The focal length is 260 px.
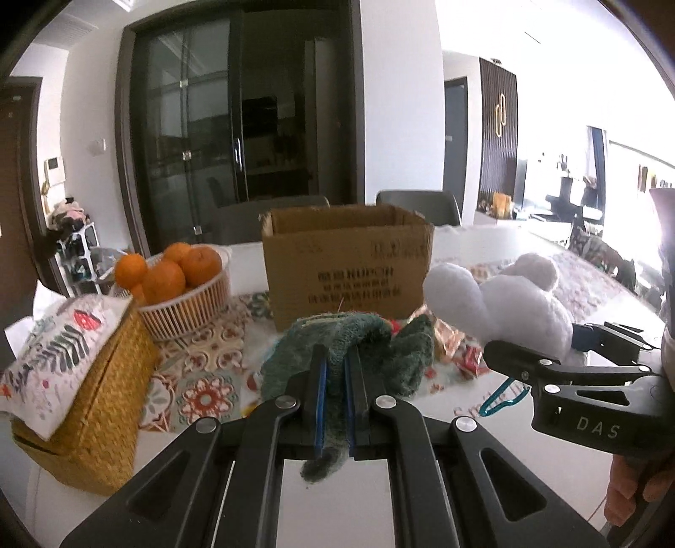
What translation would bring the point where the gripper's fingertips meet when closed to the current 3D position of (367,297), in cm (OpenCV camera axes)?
(4.7, -1.9, 23.7)

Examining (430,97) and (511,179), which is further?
(511,179)

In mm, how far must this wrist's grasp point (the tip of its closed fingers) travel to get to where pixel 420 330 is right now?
49

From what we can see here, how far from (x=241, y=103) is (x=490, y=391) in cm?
181.9

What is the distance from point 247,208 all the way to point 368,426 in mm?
761

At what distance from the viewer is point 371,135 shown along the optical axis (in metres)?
1.379

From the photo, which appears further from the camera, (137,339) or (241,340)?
(241,340)

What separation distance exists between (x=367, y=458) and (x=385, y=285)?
1.012 ft

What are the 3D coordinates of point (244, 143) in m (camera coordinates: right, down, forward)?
(-0.584, -0.932, 1.425)

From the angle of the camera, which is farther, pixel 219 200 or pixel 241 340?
pixel 219 200

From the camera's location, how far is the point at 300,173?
1636 millimetres

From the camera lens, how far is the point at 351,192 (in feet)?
5.316

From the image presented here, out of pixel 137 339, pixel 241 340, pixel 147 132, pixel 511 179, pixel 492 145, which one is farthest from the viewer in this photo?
pixel 511 179

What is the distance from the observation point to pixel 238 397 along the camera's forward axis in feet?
0.906

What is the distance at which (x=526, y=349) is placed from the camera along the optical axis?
11.1 cm

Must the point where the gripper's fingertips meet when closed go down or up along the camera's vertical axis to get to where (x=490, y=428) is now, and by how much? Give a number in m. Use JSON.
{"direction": "down", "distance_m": 0.123}

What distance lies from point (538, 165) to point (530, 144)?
1.040ft

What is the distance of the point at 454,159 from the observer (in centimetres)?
282.2

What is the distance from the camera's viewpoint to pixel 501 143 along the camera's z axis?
225.9 centimetres

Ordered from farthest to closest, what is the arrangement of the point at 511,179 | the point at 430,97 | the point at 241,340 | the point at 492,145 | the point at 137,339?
the point at 511,179 → the point at 492,145 → the point at 430,97 → the point at 241,340 → the point at 137,339

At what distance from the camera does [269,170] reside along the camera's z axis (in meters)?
1.576

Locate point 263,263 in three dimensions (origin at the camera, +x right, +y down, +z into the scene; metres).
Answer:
(-0.170, -0.056, 0.601)

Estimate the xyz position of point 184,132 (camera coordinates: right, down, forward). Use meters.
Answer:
(-0.923, -0.950, 1.191)

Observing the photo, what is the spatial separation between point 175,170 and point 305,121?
0.905m

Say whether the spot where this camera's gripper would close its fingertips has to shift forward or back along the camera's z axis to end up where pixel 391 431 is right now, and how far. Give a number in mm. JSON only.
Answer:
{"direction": "back", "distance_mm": 67}

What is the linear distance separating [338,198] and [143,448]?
178.2cm

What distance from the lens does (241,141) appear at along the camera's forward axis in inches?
51.68
